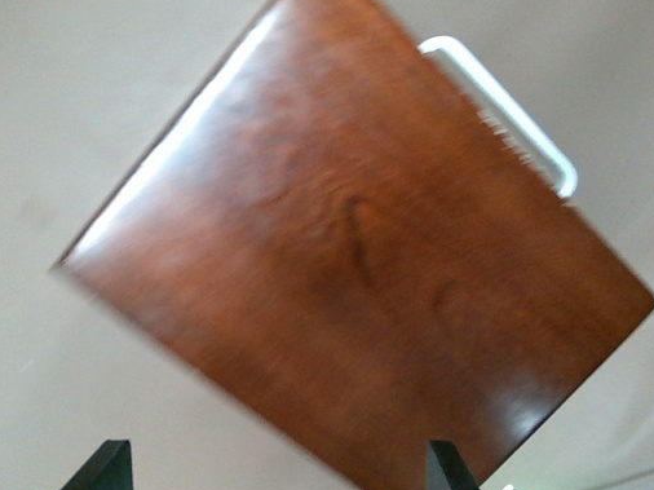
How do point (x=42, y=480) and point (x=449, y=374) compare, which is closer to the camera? point (x=449, y=374)
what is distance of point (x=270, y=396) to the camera 13.5 in
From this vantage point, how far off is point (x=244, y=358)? 13.2 in
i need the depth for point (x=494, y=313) 13.9 in
